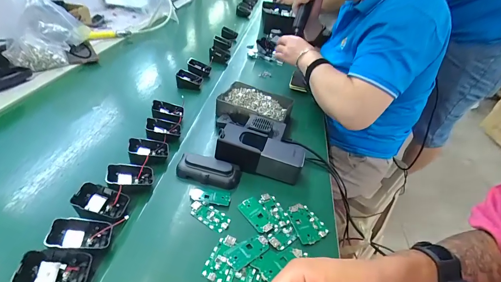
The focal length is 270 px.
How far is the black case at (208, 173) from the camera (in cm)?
47.6
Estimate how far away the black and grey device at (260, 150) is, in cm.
50.2
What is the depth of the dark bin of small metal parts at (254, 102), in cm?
64.4
